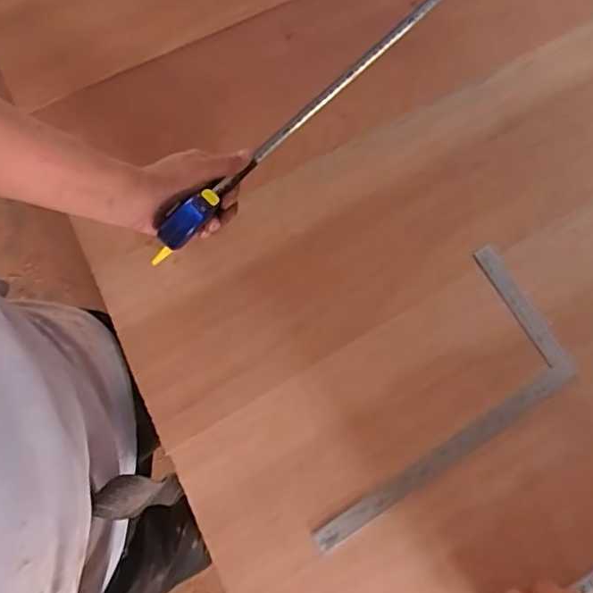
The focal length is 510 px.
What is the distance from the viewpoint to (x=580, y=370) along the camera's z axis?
21.53 inches

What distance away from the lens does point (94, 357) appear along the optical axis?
530mm

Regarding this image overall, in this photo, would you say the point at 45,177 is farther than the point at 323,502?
No

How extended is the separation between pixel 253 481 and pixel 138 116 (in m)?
0.44

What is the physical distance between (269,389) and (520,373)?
10.31 inches

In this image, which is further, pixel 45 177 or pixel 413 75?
pixel 413 75

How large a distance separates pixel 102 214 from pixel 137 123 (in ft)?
0.61

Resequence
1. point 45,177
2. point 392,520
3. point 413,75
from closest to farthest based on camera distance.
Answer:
point 45,177
point 392,520
point 413,75

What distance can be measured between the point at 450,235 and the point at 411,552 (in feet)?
1.03

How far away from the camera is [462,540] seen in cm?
52.9

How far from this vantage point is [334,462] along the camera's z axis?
0.55 metres

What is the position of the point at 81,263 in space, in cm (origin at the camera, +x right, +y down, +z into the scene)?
(-56.7, -10.9, 141.8)

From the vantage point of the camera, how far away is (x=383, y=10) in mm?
618

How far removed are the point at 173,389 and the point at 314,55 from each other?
428 mm

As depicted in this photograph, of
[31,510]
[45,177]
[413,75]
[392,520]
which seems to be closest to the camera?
[31,510]

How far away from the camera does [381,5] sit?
2.028ft

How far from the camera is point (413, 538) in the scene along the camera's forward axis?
530 mm

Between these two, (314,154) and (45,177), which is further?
(314,154)

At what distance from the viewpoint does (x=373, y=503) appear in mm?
537

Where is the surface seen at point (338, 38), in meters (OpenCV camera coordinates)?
(0.055, -0.338, 0.609)

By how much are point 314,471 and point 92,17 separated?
609 millimetres

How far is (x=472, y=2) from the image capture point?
0.59 metres

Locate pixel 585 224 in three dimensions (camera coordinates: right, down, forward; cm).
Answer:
(33.8, -8.7, 56.5)
